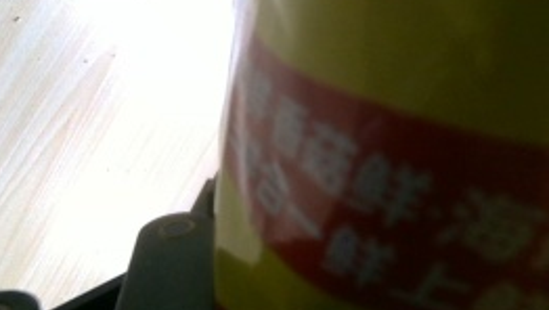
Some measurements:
> Is it the spot at pixel (28, 42) or the spot at pixel (15, 264) that's farther from the camera?
A) the spot at pixel (28, 42)
B) the spot at pixel (15, 264)
B
> The spot at pixel (120, 133) is less than 4.7 inches from camera, true?
A) Yes
B) No
B
> How much deeper does the spot at pixel (51, 220) sit in the image than the spot at pixel (151, 296)?
A) 12.2 inches
B) 8.3 inches
B
> Tell me how far into the scene the spot at pixel (70, 124) sits, measured from the camera.
A) 72.1 inches
B) 10.1 inches
C) 19.4 inches
D) 37.4 inches
B
> Give me the direct distance from the spot at pixel (80, 97) to the spot at pixel (28, 42).
A) 2.5 inches
B) 1.7 inches
B
> From the camera, how far is the spot at pixel (80, 97)?
A) 6.6 inches
B) 9.9 inches
B
> Quick check: how far is the spot at pixel (70, 124) from the spot at pixel (151, 296)?
A) 8.3 inches
B) 5.6 inches
C) 3.8 inches
D) 12.3 inches
A
